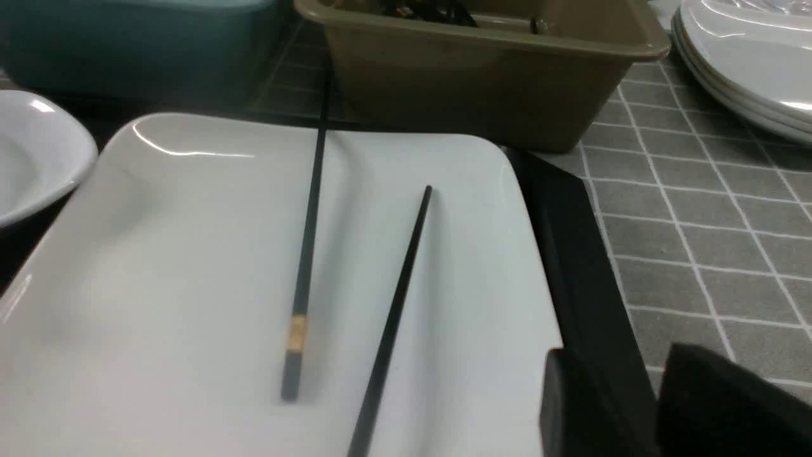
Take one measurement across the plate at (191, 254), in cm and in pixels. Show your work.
Physical size ≈ 24.2 cm
Edges: (10, 284), (546, 284)
Apparent size = 546 − 10 = 536 px
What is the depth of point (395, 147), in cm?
35.7
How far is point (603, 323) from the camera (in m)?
0.254
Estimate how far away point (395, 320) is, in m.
0.269
